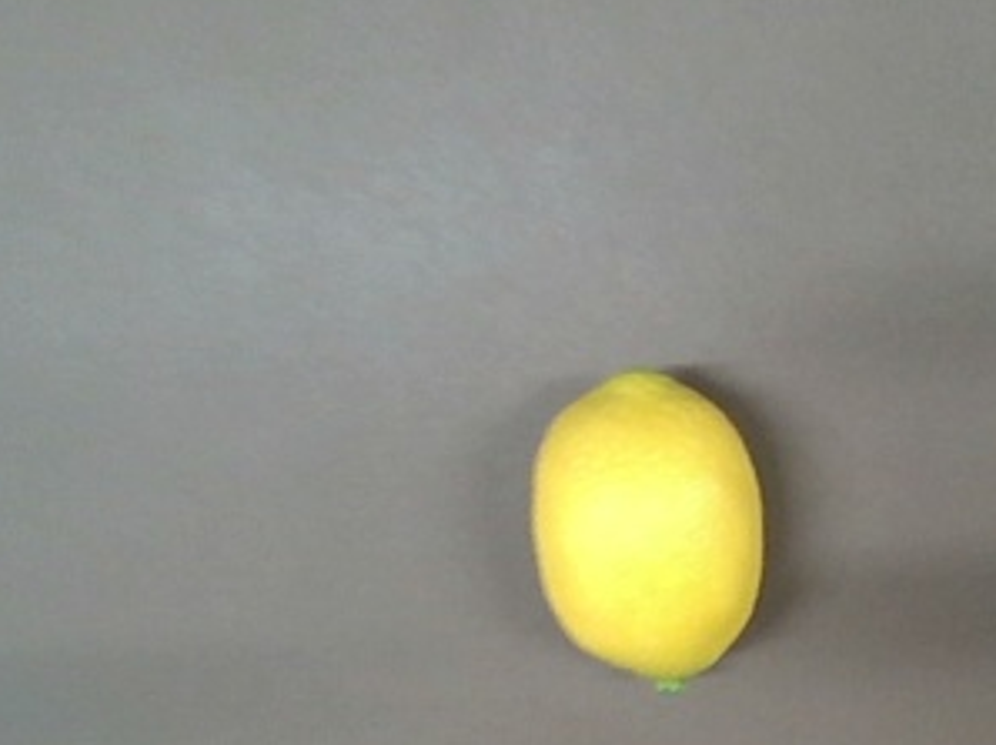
Verify: width of the lemon at (643, 489) > 4 in? Write 1 for yes and 0 for no.
0
In this picture, how far from the camera is the lemon at (643, 489)? (in inches) Digits only.
13.7
